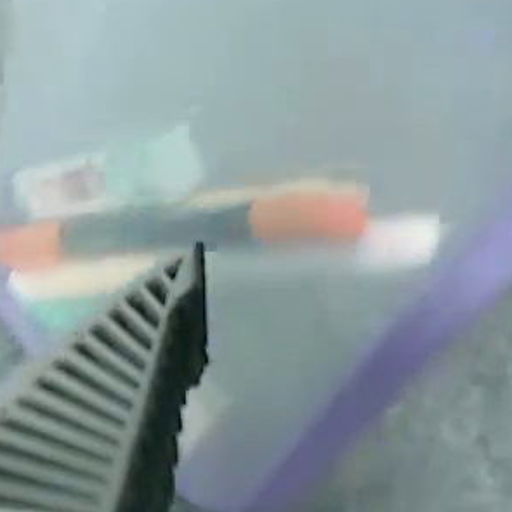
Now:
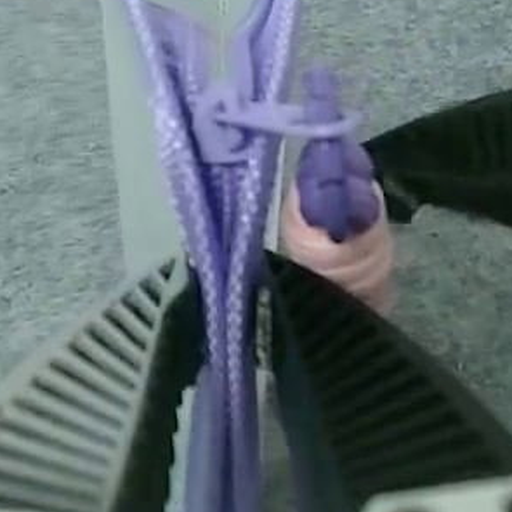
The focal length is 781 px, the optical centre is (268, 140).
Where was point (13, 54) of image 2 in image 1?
out of view
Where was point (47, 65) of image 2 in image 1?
out of view
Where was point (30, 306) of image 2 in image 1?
out of view
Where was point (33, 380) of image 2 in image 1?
on the gripper
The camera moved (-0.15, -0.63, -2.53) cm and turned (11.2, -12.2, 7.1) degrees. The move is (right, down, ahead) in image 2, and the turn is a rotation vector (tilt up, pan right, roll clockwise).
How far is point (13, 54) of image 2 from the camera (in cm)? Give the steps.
Same point in image 1: out of view, so can't triangulate
Estimated depth ~ 44.7 cm
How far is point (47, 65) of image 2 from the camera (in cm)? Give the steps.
Same point in image 1: out of view, so can't triangulate
Estimated depth ~ 43.8 cm
